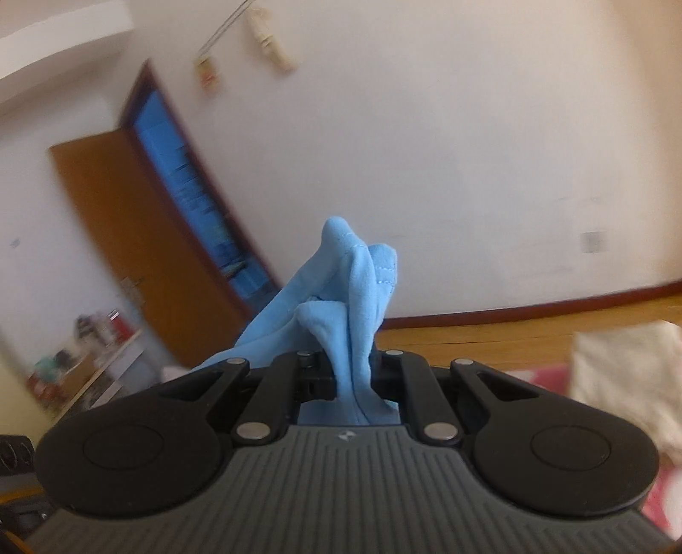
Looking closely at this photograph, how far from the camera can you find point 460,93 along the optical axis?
871mm

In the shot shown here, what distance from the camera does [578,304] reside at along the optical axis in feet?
3.364

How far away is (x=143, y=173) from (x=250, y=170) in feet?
3.693

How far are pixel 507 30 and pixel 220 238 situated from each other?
2.500 m

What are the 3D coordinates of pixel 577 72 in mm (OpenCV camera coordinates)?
(690, -576, 627)

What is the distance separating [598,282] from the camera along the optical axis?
0.931m

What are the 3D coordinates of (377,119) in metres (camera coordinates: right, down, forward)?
(0.114, -0.525, 1.066)

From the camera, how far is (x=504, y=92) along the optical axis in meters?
0.796

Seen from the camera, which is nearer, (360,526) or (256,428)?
(360,526)

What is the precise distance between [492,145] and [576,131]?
298 millimetres

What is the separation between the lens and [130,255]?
1.785 metres

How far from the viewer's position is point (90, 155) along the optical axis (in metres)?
1.605

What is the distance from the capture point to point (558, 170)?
833 mm

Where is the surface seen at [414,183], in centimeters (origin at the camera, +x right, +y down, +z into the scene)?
(25.3, -30.1, 113.4)

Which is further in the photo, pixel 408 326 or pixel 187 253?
pixel 187 253

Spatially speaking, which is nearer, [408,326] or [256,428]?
[256,428]

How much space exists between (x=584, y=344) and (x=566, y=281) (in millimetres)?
743

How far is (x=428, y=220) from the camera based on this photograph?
1190mm

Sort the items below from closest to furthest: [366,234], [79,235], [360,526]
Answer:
[360,526] < [366,234] < [79,235]

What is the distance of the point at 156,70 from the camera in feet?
4.712

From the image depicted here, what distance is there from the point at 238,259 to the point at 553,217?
8.152 ft

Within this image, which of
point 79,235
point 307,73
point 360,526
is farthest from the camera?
point 79,235

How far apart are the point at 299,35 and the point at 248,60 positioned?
30.5cm
